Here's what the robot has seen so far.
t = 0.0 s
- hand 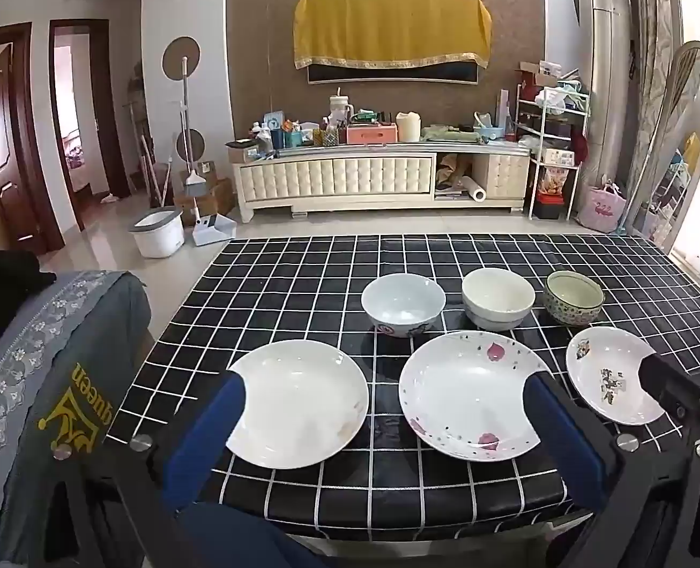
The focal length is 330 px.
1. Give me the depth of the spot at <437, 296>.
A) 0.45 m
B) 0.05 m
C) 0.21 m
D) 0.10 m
A
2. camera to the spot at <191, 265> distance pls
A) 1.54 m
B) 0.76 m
A
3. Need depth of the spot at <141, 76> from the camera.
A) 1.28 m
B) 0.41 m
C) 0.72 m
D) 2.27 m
D
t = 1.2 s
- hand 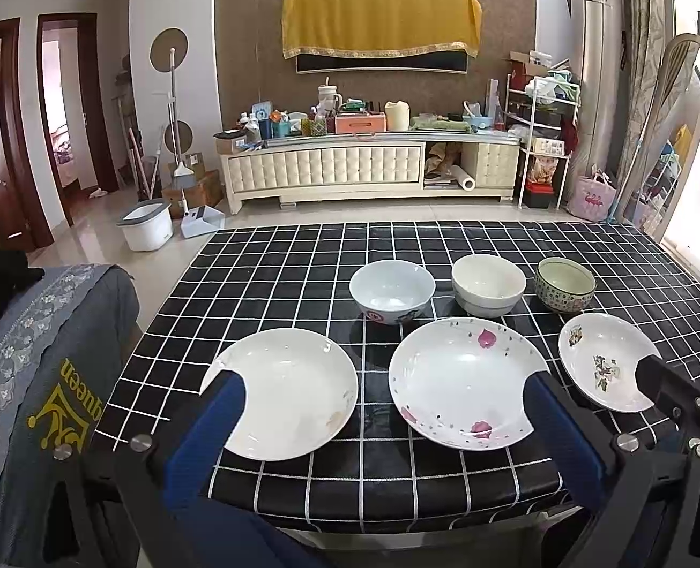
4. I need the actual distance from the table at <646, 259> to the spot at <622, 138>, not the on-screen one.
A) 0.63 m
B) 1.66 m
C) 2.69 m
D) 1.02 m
B
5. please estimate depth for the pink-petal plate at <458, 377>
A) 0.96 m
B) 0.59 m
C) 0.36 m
C
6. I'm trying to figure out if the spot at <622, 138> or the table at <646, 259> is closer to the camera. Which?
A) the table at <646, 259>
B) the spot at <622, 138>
A
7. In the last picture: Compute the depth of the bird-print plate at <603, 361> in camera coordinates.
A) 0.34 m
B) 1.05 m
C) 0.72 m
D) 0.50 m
A
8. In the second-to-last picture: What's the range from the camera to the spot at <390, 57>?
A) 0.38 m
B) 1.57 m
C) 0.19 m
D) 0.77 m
B
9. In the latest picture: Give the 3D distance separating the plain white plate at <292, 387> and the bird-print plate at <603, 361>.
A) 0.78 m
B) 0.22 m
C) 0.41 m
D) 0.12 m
C
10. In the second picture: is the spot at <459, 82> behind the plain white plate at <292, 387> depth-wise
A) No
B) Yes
B
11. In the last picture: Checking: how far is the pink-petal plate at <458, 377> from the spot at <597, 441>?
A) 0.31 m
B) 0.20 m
A
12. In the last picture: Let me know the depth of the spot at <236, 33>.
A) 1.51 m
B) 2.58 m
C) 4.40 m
A
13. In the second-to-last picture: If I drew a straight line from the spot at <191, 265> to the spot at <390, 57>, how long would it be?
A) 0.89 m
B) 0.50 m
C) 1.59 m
C
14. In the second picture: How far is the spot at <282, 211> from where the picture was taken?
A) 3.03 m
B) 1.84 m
B
